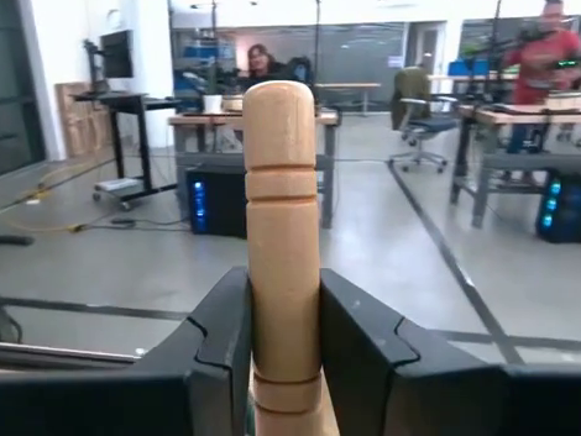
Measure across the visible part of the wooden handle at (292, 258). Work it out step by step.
True size: about 1.6 cm
Edge pixels: (249, 260), (318, 257)
Apparent size = sqrt((318 - 249)^2 + (260 - 257)^2) = 69 px
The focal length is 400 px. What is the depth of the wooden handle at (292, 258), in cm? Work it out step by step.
Distance from the camera = focal length * true size / apparent size = 400 * 1.6 / 69 = 9.3 cm
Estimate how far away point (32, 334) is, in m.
1.953
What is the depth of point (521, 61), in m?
2.902
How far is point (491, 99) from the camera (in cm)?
314.7
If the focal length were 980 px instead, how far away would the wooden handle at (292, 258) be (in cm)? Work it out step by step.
Distance from the camera = focal length * true size / apparent size = 980 * 1.6 / 69 = 22.7 cm
